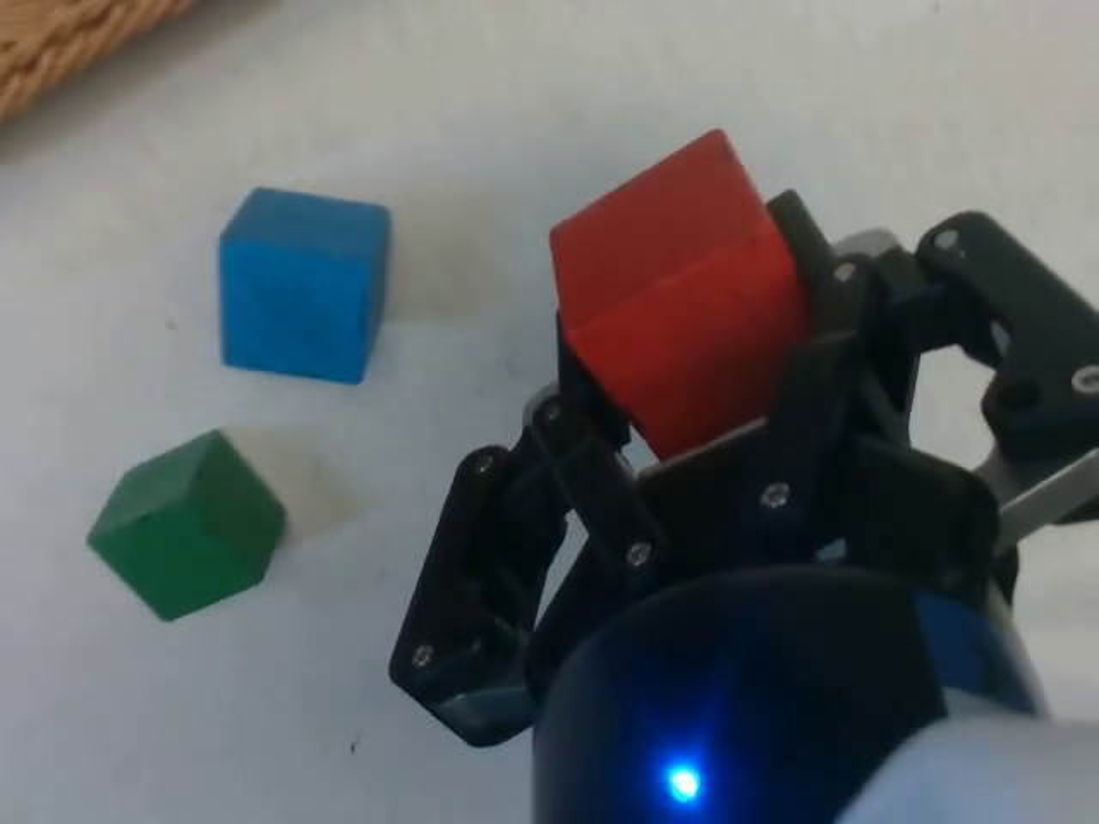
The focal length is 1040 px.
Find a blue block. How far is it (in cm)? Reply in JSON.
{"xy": [299, 256], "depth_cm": 34.2}
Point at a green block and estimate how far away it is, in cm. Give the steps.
Pixel: (189, 527)
Edge pixels: (127, 583), (255, 474)
Span in the image = sqrt((255 - 127)^2 + (583 - 474)^2) = 168 px
Real span: about 6.6 cm
Depth = focal length * real span / span in the image = 1040 * 6.6 / 168 = 40.9 cm
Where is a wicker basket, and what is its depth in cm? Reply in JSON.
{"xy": [52, 38], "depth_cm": 29.4}
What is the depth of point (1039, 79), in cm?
36.2
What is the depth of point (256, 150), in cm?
37.3
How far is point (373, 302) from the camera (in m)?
0.38
